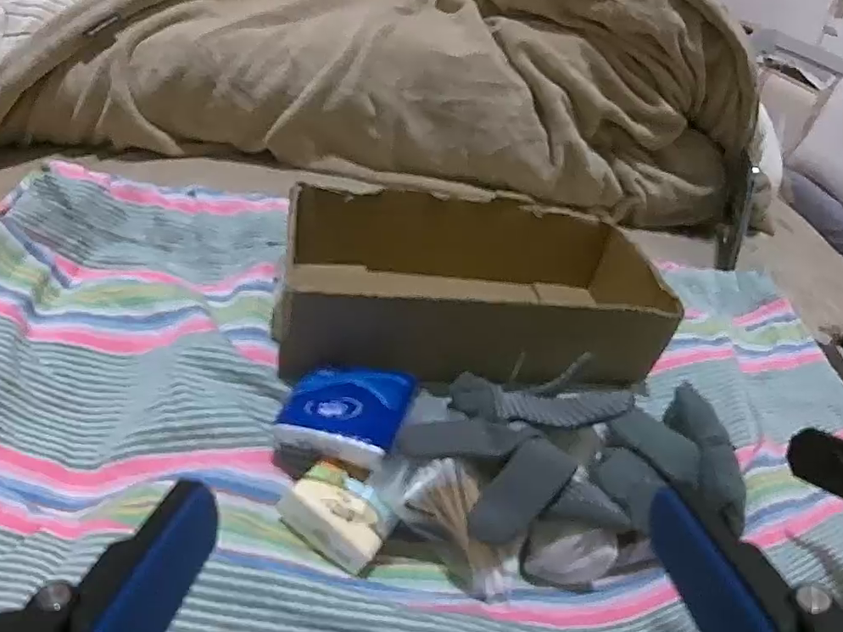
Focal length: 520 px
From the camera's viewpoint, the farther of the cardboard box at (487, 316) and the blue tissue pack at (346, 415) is the cardboard box.
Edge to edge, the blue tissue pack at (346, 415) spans 5.6cm.
